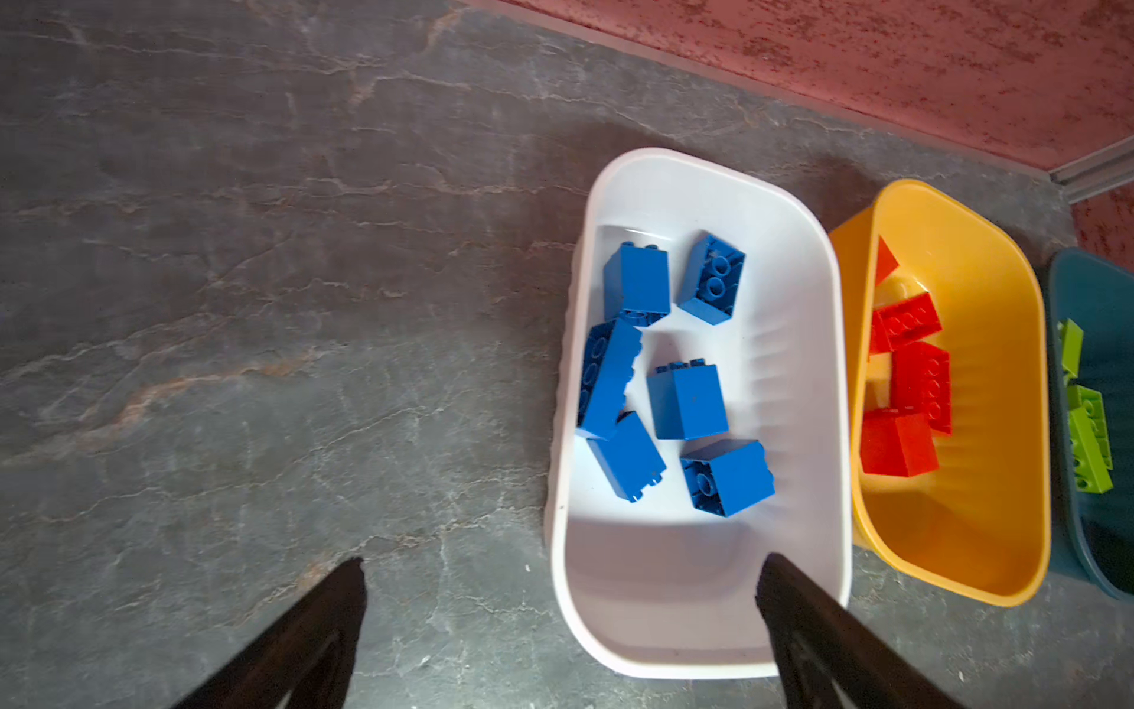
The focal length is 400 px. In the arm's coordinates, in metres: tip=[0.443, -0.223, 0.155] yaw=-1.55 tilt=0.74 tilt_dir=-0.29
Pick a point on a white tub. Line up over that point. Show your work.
White tub: pixel (798, 368)
Going straight down, the gripper lands at: (491, 507)
Error right in the picture ≈ 0.185 m
Error up in the picture ≈ 0.075 m
Picture right, in the arm's axes = (cos(yaw), sin(yaw)) = (cos(-1.55), sin(-1.55)) = (0.021, -1.000)
Picture up, in the arm's axes = (-sin(yaw), cos(yaw)) = (1.000, 0.021)
Move = error right × picture right + error up × picture up = 0.185 × (0.021, -1.000) + 0.075 × (1.000, 0.021) = (0.079, -0.183) m
Target = tip + move = (0.443, -0.223) + (0.079, -0.183) = (0.522, -0.406) m
Length of the move = √(0.079² + (-0.183)²) = 0.199 m
Lined up to begin with (within 0.02 m)? 0.199 ≥ 0.02, so no
